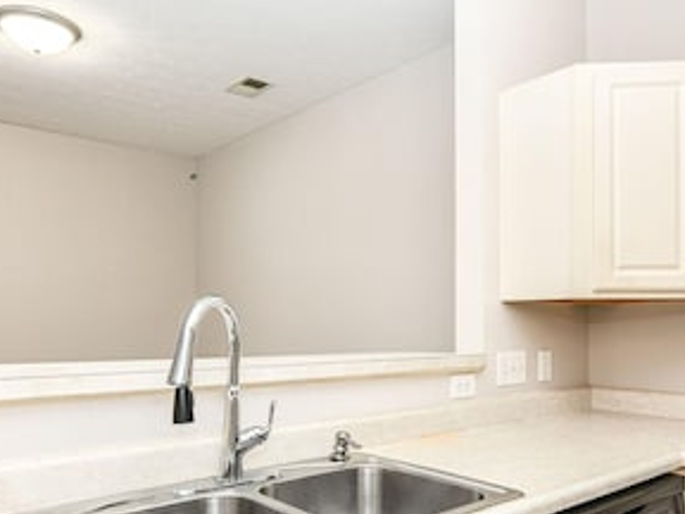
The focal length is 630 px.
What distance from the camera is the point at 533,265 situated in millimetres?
2060

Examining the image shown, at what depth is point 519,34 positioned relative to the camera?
7.66 feet

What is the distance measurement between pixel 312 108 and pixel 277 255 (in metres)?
1.05

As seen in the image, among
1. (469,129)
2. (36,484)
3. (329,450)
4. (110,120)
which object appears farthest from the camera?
(110,120)

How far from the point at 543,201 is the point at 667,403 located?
904 millimetres

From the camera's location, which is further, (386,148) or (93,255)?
(93,255)

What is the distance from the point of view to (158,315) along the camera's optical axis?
5.50 meters

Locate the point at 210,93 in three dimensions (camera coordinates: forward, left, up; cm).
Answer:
(417, 82, 102)

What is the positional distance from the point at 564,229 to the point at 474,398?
0.62 m

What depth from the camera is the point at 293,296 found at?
14.2 feet

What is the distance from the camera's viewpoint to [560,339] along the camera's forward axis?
2.37 metres

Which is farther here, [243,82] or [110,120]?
[110,120]

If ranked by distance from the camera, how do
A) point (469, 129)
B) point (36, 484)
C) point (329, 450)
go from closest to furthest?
1. point (36, 484)
2. point (329, 450)
3. point (469, 129)

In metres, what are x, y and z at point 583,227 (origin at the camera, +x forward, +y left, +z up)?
(1.94, -0.76, 0.09)

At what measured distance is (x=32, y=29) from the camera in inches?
121

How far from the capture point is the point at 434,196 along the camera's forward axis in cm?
329

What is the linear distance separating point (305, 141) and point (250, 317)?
137cm

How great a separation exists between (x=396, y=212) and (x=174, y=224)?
275cm

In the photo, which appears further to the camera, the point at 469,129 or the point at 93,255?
the point at 93,255

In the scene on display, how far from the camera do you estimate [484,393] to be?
2075mm

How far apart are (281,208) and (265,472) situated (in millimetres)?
3220

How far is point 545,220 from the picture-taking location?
6.66 ft

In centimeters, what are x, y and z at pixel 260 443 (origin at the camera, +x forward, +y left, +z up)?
(147, 19, -44)
